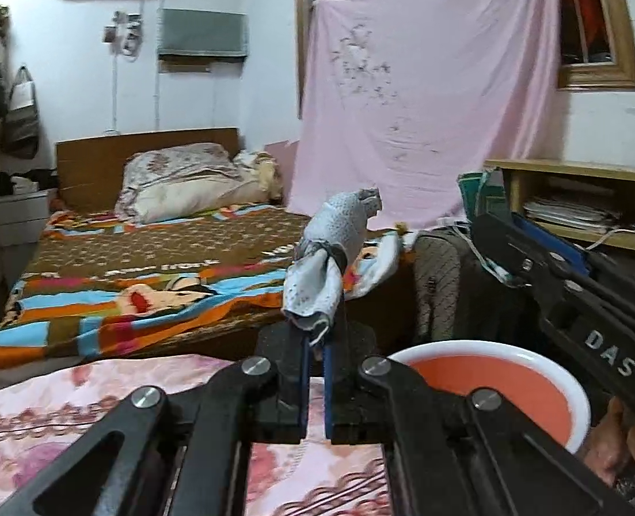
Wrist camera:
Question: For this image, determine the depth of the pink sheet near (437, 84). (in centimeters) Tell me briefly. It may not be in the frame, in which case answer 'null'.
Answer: Maybe 116.2 cm.

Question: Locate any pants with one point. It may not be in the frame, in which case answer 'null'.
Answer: null

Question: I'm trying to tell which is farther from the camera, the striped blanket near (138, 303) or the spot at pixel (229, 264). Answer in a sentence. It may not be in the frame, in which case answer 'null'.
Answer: The spot at pixel (229, 264) is further away.

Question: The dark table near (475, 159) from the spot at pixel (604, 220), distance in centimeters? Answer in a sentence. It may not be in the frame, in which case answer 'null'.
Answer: null

